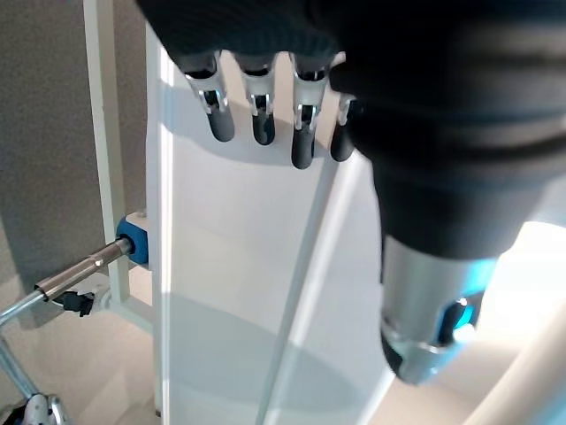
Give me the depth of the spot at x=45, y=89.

roughly 395 mm

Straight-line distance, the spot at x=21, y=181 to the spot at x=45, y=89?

roughly 136 mm

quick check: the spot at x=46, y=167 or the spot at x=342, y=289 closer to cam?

the spot at x=342, y=289

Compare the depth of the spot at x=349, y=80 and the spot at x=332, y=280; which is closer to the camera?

the spot at x=349, y=80

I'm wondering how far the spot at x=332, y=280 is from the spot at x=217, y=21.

roughly 164 mm

